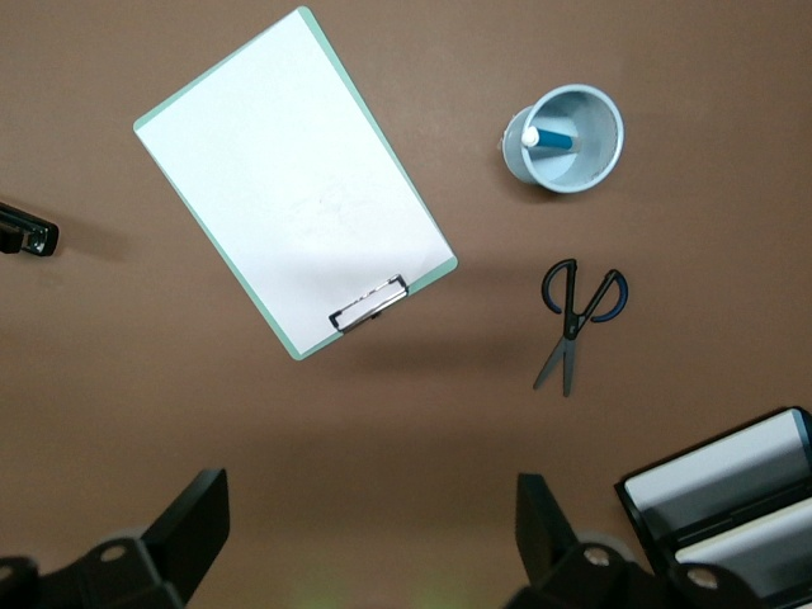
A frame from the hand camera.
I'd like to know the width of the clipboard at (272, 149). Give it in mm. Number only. 222
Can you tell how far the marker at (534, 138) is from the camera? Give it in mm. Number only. 407
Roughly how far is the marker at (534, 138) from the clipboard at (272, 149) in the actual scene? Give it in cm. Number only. 28
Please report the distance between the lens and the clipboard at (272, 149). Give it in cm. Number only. 52
